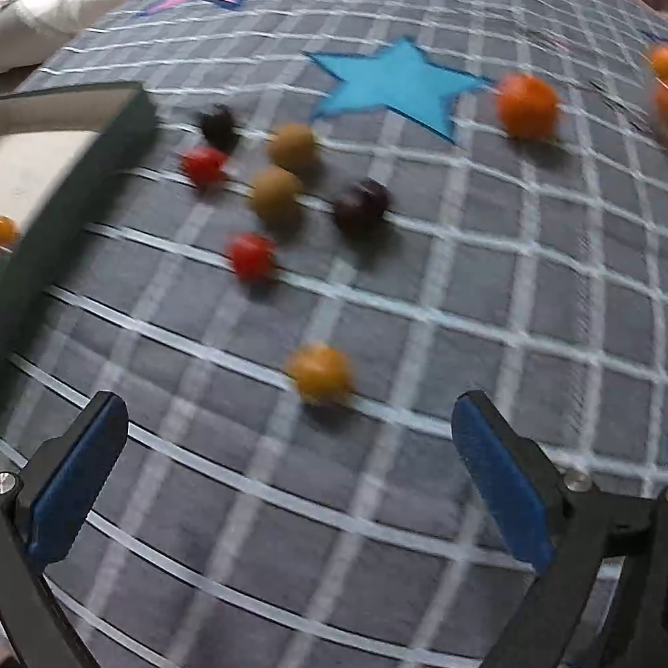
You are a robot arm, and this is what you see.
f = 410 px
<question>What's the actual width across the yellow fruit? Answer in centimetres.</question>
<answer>2.3 centimetres</answer>
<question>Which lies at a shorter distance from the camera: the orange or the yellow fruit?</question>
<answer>the yellow fruit</answer>
